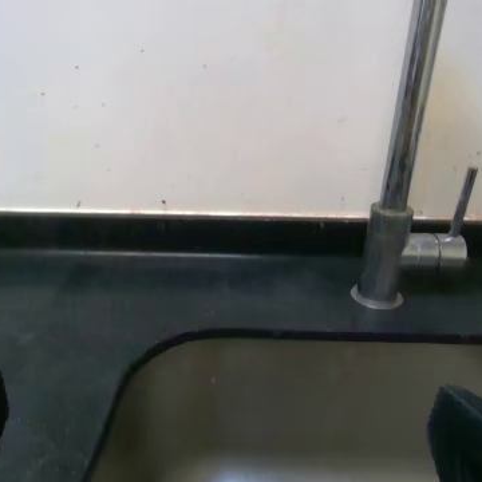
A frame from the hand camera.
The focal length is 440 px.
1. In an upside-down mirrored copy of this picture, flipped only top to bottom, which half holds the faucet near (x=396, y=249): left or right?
right
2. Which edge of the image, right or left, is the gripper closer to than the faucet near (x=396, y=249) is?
left
